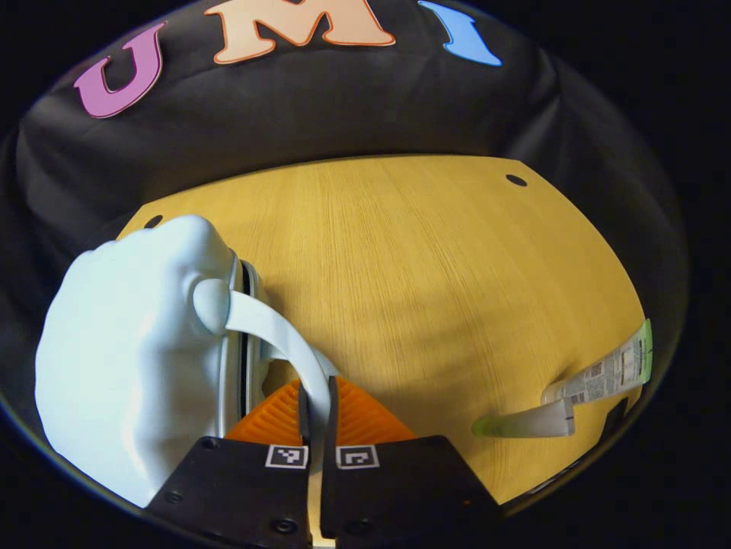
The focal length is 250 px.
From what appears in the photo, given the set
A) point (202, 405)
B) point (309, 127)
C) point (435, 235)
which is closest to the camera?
point (202, 405)

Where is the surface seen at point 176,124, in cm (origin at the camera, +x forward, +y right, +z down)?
(30.8, -38.5, -38.3)

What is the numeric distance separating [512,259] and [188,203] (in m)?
0.661

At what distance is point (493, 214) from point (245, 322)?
42.6 centimetres

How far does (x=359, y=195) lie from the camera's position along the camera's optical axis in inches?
16.33

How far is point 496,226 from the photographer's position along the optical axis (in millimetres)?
366

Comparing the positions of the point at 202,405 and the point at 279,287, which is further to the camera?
the point at 279,287

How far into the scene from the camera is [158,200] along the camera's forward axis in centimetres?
46.8

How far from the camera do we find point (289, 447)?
64 mm

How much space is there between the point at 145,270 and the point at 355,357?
205 millimetres

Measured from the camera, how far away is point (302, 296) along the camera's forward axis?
27.9cm

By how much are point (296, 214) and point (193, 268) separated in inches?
10.95

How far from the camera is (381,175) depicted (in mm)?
464

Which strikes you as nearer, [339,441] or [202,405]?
[339,441]

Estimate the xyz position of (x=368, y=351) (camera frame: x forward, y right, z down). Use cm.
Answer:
(23.6, 0.5, 8.7)

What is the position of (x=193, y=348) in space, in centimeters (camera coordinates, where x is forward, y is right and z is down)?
(11.1, -10.0, 5.1)

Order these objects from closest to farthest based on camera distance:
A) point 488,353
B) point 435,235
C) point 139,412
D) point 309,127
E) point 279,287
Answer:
1. point 139,412
2. point 488,353
3. point 279,287
4. point 435,235
5. point 309,127

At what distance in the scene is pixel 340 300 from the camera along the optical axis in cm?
27.5

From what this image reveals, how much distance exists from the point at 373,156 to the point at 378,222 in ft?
0.916

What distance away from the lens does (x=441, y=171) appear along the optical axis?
0.484 m

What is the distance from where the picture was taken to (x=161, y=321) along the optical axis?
9.6 centimetres

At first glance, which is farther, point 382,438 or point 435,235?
point 435,235

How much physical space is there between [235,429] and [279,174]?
54.0 cm
